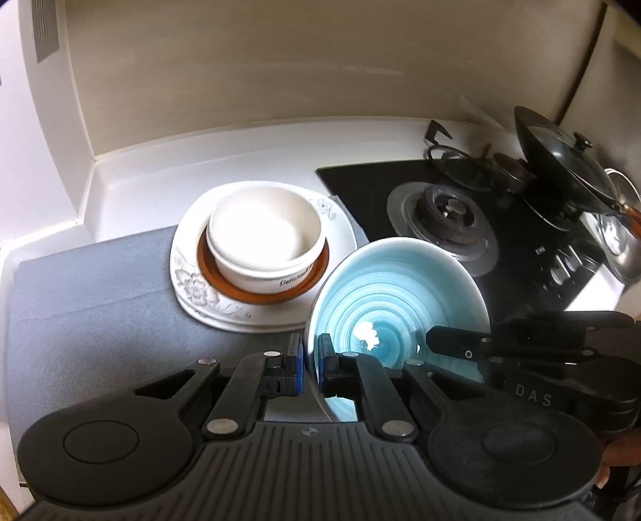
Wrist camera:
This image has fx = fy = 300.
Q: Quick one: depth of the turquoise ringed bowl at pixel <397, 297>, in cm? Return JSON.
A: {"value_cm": 18.3}
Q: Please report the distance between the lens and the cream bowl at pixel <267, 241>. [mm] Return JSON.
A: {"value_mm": 327}
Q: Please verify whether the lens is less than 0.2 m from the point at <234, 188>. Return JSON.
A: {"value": false}
